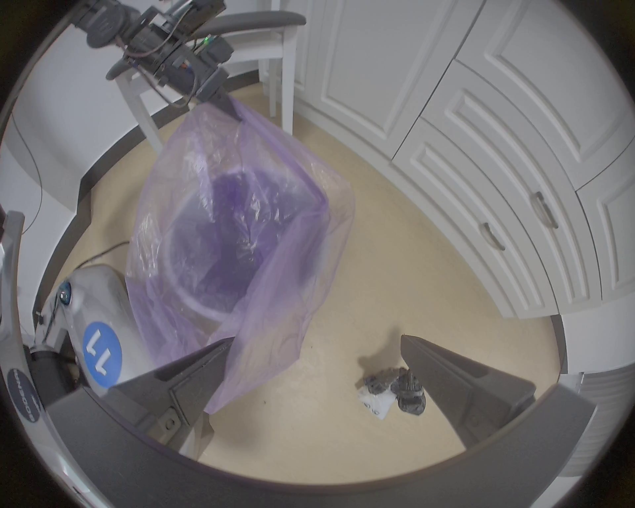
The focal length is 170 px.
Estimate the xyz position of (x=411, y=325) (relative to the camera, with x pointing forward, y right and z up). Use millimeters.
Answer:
(430, 267, -203)

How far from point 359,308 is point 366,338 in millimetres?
79

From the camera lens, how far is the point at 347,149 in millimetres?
609

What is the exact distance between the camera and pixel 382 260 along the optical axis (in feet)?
1.577

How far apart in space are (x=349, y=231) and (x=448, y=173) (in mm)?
337

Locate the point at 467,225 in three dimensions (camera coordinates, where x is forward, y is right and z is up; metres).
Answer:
(0.429, 0.469, 0.092)

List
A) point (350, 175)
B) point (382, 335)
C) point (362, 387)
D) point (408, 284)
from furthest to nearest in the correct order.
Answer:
point (350, 175) → point (408, 284) → point (382, 335) → point (362, 387)

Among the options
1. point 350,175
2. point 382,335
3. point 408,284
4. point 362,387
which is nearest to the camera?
point 362,387

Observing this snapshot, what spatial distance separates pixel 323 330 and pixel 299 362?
0.324 ft

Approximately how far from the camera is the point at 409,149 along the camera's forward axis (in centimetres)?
43.0

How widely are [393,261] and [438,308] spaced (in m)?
0.216

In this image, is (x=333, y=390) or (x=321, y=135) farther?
(x=321, y=135)

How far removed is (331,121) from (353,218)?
16.48 inches

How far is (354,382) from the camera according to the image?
0.368m

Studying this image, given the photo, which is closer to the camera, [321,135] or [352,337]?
[352,337]

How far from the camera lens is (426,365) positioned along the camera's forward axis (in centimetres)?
6.4

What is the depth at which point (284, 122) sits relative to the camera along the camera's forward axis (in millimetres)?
360

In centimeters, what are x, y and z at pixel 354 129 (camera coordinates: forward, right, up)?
(51.8, 13.1, 44.1)

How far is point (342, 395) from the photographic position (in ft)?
1.162

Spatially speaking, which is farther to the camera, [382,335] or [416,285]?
[416,285]

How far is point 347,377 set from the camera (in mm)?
371

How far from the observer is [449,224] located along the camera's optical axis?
1.618ft

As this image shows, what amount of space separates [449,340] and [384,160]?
639mm
